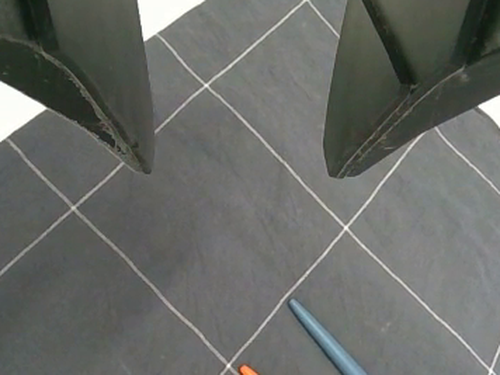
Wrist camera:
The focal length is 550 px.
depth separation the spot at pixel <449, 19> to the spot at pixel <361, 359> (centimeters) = 17.6
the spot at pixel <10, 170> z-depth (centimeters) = 22.7
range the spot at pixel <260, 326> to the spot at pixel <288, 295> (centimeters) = 2.0
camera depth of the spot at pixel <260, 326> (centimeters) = 24.1
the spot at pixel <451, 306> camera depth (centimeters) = 27.4
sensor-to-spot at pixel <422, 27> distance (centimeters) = 8.2
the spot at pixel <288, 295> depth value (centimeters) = 24.9
